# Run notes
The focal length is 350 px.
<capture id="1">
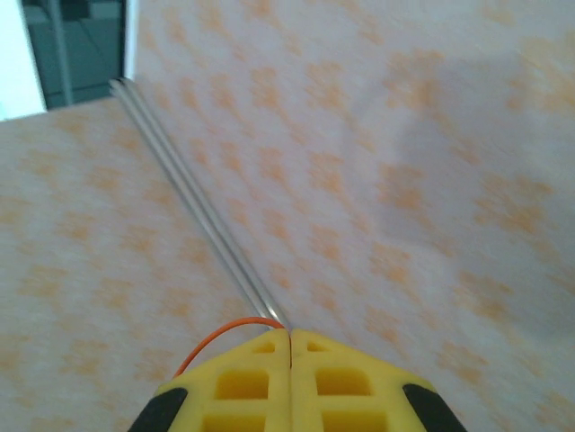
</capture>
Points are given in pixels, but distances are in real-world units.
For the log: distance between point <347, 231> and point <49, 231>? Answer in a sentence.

My estimate is 17.6 inches.

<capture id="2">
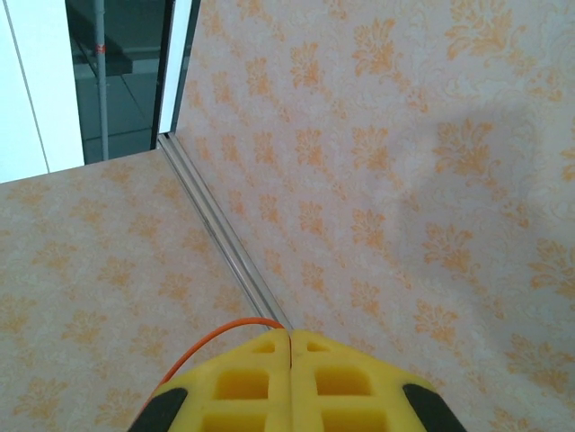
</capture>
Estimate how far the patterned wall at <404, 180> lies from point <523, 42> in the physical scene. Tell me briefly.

About 5.7 inches apart.

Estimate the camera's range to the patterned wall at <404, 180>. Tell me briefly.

Roughly 13.6 inches.

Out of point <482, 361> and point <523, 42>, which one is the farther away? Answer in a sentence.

Point <482, 361> is more distant.

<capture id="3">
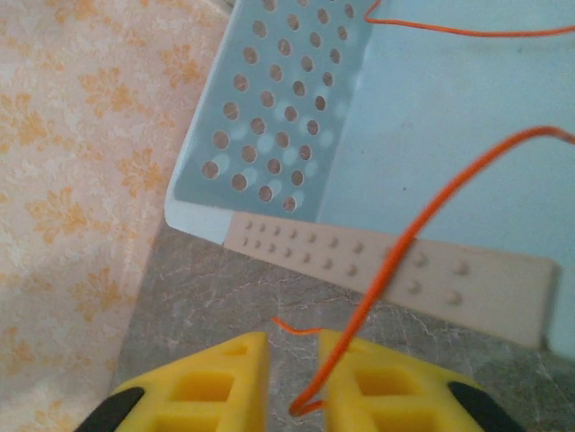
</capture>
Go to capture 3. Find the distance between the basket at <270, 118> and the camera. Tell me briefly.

7.0 inches.

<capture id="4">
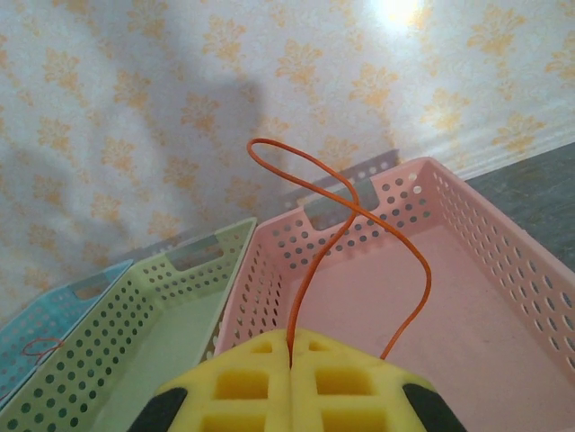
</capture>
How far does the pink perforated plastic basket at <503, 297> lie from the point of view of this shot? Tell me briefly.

Somewhere near 10.3 inches.

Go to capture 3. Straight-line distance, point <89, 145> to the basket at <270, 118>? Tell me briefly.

Roughly 11.2 inches.

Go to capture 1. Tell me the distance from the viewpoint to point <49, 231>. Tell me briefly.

20.8 inches or so.

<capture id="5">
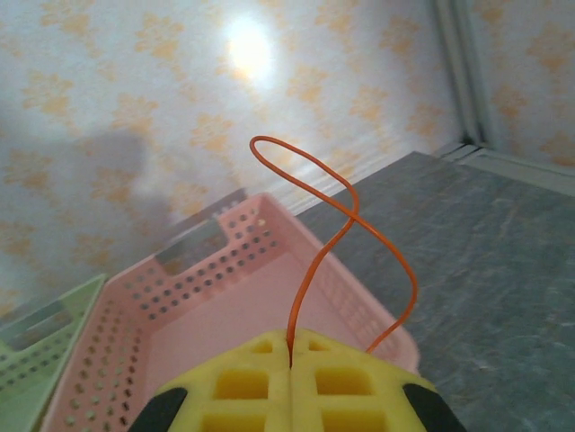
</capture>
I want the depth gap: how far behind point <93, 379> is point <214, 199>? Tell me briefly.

Roughly 8.0 inches farther from the camera.

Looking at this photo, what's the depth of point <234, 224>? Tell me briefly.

15.8 inches.

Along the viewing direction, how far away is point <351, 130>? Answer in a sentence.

It's roughly 19.7 inches from the lens.

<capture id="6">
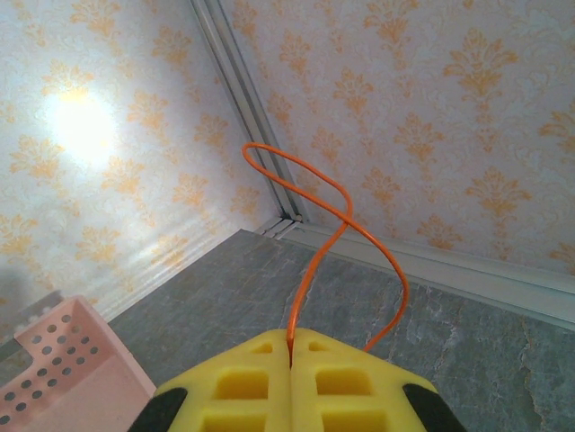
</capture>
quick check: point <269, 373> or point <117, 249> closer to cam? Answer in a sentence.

The nearer one is point <269, 373>.

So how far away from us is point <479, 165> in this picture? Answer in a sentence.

Its depth is about 13.2 inches.

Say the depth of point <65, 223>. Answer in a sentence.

The depth is 16.9 inches.

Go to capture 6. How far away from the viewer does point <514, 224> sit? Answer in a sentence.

I'd estimate 13.4 inches.

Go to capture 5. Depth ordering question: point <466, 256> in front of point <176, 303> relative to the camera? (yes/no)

Yes.

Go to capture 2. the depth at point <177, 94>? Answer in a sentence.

Point <177, 94> sits about 84.5 inches away.

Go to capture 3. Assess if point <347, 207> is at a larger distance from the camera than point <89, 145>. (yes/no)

No.

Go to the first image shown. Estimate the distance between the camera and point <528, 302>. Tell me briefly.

Maybe 11.1 inches.

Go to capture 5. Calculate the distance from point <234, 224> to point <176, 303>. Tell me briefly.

About 4.5 inches apart.

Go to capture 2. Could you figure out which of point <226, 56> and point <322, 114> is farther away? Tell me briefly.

Point <226, 56>.

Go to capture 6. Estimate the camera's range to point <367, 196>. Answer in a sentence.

It's 18.8 inches away.

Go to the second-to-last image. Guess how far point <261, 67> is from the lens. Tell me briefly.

Approximately 17.5 inches.

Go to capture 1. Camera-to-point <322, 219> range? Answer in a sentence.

That's 16.8 inches.

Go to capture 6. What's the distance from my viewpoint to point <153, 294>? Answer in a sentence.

That's 19.2 inches.

